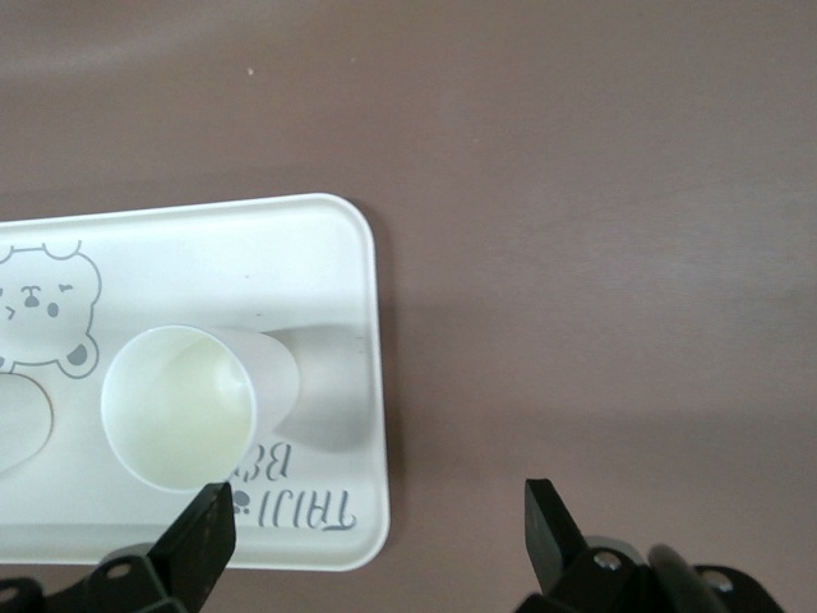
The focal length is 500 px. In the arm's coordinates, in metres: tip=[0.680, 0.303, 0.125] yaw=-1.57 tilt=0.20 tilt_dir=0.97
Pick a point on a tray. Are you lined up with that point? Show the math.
Tray: pixel (278, 267)
Spot straight below the gripper: (426, 408)
Gap right in the picture ≈ -0.089 m
Gap up in the picture ≈ 0.085 m
Picture right, in the arm's axes = (cos(yaw), sin(yaw)) = (cos(-1.57), sin(-1.57)) = (0.001, -1.000)
Picture up, in the arm's axes = (-sin(yaw), cos(yaw)) = (1.000, 0.001)
Move = gap right × picture right + gap up × picture up = -0.089 × (0.001, -1.000) + 0.085 × (1.000, 0.001) = (0.085, 0.089) m
Goal = tip + move = (0.680, 0.303) + (0.085, 0.089) = (0.765, 0.392) m
Length of the move = √(0.085² + 0.089²) = 0.123 m
Lined up (within 0.02 m)? 0.123 ≥ 0.02, so no
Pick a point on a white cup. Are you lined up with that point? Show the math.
White cup: pixel (194, 395)
Spot straight below the gripper: (426, 408)
Gap right in the picture ≈ -0.146 m
Gap up in the picture ≈ 0.006 m
Picture right, in the arm's axes = (cos(yaw), sin(yaw)) = (cos(-1.57), sin(-1.57)) = (0.001, -1.000)
Picture up, in the arm's axes = (-sin(yaw), cos(yaw)) = (1.000, 0.001)
Move = gap right × picture right + gap up × picture up = -0.146 × (0.001, -1.000) + 0.006 × (1.000, 0.001) = (0.006, 0.146) m
Goal = tip + move = (0.680, 0.303) + (0.006, 0.146) = (0.686, 0.449) m
Length of the move = √(0.006² + 0.146²) = 0.146 m
Lined up (within 0.02 m)? 0.146 ≥ 0.02, so no
